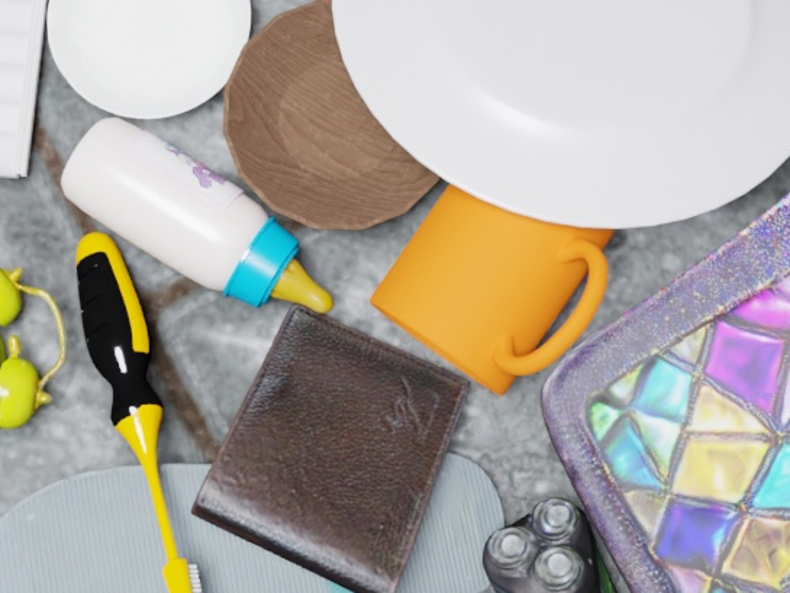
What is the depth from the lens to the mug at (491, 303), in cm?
62.1
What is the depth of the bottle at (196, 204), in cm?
65.4
